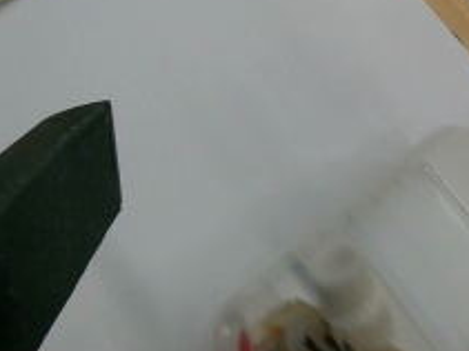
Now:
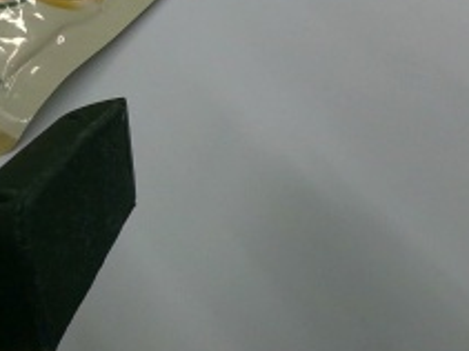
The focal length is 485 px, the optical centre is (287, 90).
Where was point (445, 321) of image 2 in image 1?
[134, 145]
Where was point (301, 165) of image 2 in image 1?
[91, 72]
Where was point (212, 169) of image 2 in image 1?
[46, 64]
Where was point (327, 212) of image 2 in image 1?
[96, 93]
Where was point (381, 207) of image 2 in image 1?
[123, 97]
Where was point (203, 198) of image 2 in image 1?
[38, 75]
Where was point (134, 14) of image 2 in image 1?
out of view
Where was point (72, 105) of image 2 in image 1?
out of view
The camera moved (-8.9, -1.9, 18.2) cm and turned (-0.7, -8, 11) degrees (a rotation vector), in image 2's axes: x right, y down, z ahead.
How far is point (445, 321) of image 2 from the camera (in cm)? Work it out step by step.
In image 1: (134, 145)
Lens distortion: small
Without the rotation = (134, 145) rotated by (0.7, 8, -11) degrees = (218, 158)
Parallax in x = 218 − 445 = -227 px
Pixels from centre = 218 − 287 = -69 px
Depth = (focal length × move right − pixels from centre × move ahead) / parallax = (485 × (-8.9) − (-69) × 18.2) / (-227) = (-4316.5 − (-1255.8)) / (-227) = -3060.7 / (-227) = 13.5 cm
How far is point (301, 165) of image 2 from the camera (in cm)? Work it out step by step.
In image 1: (91, 72)
Lens distortion: small
Without the rotation = (91, 72) rotated by (0.7, 8, -11) degrees = (165, 97)
Parallax in x = 165 − 301 = -136 px
Pixels from centre = 165 − 287 = -122 px
Depth = (focal length × move right − pixels from centre × move ahead) / parallax = (485 × (-8.9) − (-122) × 18.2) / (-136) = (-4316.5 − (-2220.4)) / (-136) = -2096.1 / (-136) = 15.4 cm
